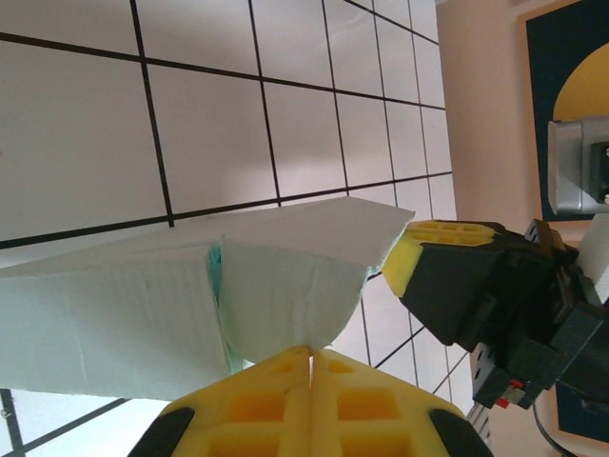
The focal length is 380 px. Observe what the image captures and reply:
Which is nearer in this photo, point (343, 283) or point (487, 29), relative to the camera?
point (343, 283)

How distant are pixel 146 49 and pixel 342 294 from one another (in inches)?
8.84

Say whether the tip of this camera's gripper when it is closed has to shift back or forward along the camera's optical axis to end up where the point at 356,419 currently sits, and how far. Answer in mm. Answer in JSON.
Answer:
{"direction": "back", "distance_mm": 22}

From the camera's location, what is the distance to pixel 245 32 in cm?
29.7

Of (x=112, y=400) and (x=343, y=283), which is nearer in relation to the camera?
(x=343, y=283)

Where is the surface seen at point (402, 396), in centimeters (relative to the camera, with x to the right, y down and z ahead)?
(1.8, 3.0, 6.8)

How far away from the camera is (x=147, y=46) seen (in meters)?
0.237

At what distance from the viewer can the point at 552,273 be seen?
0.177 metres

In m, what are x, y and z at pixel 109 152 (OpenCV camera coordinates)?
(-0.112, -0.045, 0.218)

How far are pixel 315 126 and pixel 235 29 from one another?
0.357 feet

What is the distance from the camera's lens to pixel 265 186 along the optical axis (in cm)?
30.7

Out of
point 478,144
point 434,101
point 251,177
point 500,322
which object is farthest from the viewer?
point 478,144

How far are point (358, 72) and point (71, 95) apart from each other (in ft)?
0.978

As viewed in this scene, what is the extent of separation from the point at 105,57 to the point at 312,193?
7.59 inches

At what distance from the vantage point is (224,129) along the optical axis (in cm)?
27.8

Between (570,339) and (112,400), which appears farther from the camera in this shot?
(112,400)

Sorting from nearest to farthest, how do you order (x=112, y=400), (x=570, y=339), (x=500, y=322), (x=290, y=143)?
(x=570, y=339)
(x=500, y=322)
(x=112, y=400)
(x=290, y=143)

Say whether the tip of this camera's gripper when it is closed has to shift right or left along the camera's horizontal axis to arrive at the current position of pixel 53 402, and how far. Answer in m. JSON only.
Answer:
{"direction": "left", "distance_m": 0.130}

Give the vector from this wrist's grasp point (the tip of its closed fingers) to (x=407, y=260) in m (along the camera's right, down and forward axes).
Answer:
(0.053, -0.019, 0.102)

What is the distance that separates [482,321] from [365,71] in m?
0.327

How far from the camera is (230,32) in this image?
0.936ft

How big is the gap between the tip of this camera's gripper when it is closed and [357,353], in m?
0.319

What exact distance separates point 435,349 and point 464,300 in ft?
1.271

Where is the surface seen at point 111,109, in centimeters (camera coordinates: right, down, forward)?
(-11.2, -7.1, 21.9)

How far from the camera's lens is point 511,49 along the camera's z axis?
577mm

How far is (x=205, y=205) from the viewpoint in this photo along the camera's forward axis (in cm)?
26.4

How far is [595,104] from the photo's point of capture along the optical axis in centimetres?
52.5
